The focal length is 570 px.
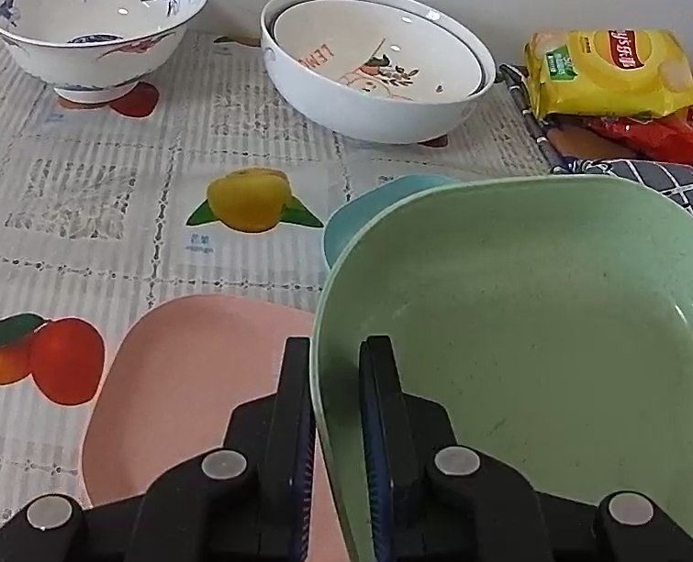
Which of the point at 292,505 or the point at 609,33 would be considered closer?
the point at 292,505

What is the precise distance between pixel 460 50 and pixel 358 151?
0.463ft

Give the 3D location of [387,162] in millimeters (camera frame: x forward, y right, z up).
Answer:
(414, 31, 88)

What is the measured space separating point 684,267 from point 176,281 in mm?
262

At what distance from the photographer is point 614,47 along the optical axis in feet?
1.543

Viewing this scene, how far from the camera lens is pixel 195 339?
281 millimetres

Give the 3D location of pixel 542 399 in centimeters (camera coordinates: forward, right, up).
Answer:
(14.4, 5.2, -3.3)

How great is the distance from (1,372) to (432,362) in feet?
0.766

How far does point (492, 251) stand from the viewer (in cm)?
15.3

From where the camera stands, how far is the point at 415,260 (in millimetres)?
143

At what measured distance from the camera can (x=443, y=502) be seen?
7.8 cm

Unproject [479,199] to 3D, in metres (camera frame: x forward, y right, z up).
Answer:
(0.144, 0.035, 0.021)

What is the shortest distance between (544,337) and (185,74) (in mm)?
399

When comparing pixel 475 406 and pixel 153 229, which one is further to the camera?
pixel 153 229

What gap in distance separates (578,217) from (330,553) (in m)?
0.177

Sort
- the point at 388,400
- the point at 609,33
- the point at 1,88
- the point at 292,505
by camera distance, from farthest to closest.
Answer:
the point at 609,33 → the point at 1,88 → the point at 388,400 → the point at 292,505

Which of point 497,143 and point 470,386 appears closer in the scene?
point 470,386

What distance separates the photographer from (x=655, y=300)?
0.161 metres

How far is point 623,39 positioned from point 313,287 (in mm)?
397

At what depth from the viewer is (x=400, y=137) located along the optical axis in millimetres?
409

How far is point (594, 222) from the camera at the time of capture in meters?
0.160

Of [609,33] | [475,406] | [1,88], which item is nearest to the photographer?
[475,406]

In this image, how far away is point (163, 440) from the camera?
9.96 inches
